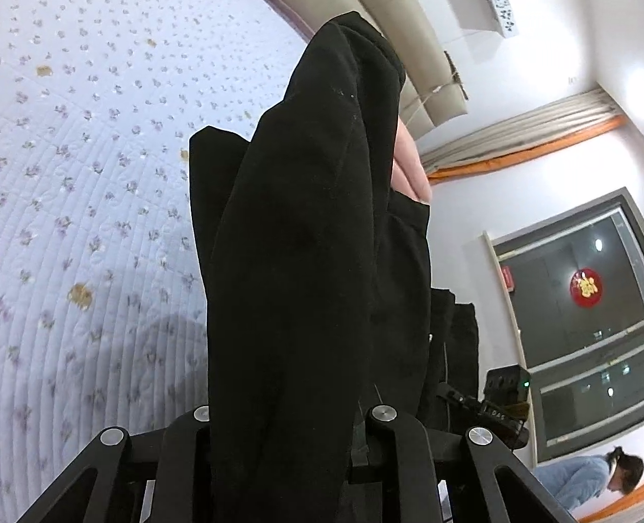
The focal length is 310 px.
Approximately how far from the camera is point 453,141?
229.9 centimetres

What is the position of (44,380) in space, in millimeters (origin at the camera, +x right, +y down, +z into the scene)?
(-196, 84, 147)

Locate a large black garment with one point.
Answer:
[305, 248]

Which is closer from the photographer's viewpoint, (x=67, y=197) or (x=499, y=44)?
(x=67, y=197)

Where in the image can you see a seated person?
(612,473)

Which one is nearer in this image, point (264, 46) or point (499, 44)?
point (264, 46)

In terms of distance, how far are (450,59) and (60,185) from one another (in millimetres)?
2090

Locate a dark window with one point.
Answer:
(612, 309)

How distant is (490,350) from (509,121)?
1748mm

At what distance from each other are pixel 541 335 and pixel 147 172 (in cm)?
233.5

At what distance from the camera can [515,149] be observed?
2048 millimetres

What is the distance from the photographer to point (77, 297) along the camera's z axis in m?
0.20

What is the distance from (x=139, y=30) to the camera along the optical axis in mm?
350

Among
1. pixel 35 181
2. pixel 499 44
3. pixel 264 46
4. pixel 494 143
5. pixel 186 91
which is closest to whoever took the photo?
pixel 35 181

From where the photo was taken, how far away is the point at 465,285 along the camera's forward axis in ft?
6.69

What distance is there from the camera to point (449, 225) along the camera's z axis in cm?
227.5

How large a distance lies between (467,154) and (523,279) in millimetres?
1049

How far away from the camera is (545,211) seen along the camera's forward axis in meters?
1.89

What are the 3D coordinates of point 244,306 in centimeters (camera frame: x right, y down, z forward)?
(-1.8, 1.1, 7.3)

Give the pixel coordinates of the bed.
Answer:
(25, 208)

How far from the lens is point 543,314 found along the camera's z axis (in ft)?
5.92
